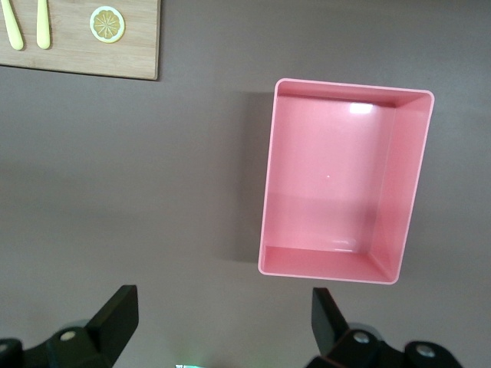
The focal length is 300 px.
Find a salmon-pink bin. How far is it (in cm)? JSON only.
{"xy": [347, 143], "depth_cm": 55.9}
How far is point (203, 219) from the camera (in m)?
0.596
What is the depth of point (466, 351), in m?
0.640
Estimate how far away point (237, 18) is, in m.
0.520
